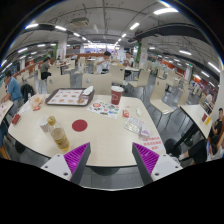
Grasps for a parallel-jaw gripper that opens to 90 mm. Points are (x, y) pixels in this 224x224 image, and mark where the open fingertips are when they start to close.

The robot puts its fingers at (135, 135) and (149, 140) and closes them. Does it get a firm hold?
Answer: No

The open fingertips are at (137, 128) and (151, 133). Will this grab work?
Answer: Yes

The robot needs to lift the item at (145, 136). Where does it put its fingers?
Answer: [[138, 129], [150, 133]]

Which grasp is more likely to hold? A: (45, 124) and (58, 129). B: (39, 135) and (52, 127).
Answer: A

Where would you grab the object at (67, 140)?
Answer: [[46, 129], [60, 122]]

